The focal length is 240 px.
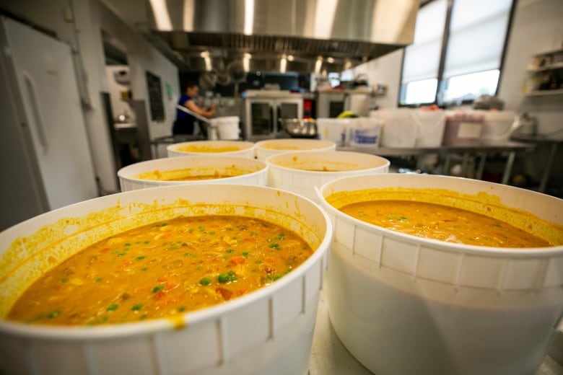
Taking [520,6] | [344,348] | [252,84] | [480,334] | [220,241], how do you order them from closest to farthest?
1. [480,334]
2. [344,348]
3. [220,241]
4. [520,6]
5. [252,84]

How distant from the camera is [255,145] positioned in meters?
1.85

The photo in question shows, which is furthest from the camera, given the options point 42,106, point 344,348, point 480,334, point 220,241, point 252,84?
point 252,84

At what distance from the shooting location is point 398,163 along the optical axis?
14.1ft

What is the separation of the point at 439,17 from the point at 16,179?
7.44m

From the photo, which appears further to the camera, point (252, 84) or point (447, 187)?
point (252, 84)

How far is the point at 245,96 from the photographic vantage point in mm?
3795

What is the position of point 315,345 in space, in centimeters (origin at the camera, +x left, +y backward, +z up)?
(-10, -71, -46)

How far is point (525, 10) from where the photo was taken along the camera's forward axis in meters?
3.70

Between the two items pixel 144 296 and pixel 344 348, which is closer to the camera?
pixel 144 296

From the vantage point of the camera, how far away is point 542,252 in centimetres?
44

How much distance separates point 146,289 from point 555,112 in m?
5.44

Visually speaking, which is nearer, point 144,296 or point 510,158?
point 144,296

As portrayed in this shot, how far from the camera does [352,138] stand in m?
2.40

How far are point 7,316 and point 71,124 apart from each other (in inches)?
127

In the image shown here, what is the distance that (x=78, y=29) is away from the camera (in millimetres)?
3051

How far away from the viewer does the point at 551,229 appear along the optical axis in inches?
30.1

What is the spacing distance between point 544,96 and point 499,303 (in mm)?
4975

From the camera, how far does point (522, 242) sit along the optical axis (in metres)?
0.79

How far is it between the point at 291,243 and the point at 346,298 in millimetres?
239

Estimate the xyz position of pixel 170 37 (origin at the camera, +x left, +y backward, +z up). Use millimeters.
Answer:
(1318, -2902, 1790)

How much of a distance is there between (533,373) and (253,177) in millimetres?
1008

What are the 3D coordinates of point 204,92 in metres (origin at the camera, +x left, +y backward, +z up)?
(2.20, -7.00, 2.72)
